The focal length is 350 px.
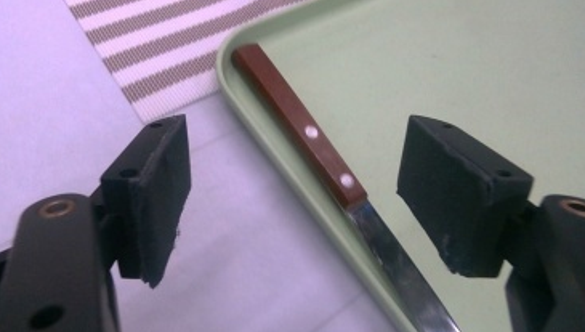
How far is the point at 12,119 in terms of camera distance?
0.15 metres

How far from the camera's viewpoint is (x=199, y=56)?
0.612 feet

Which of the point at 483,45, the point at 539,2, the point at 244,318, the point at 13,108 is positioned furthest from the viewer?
the point at 539,2

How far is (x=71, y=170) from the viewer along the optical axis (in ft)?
0.48

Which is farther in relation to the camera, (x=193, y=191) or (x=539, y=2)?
(x=539, y=2)

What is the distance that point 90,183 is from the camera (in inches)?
5.74

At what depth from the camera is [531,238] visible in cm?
7.3

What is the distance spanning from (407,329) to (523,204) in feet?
0.25

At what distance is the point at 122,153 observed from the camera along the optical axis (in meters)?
0.08

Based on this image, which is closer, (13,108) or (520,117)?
(13,108)

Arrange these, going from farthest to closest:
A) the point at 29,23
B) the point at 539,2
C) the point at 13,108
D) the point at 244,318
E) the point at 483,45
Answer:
the point at 539,2
the point at 483,45
the point at 29,23
the point at 13,108
the point at 244,318

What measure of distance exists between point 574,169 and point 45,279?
227mm

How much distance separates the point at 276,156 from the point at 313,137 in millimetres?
21

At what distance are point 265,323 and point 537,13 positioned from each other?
0.828 ft

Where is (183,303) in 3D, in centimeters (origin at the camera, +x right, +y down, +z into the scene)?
(-4.2, 5.4, 13.1)

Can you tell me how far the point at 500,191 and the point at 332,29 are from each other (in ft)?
0.52

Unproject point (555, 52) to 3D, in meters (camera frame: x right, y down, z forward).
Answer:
(0.159, -0.069, 0.220)

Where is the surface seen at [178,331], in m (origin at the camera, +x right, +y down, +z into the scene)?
(-0.043, 0.062, 0.127)

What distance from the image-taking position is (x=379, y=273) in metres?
0.15

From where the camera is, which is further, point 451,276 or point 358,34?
point 358,34

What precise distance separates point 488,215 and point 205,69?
5.94 inches

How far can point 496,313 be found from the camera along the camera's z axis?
0.15 metres

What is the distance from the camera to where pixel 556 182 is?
0.18 meters
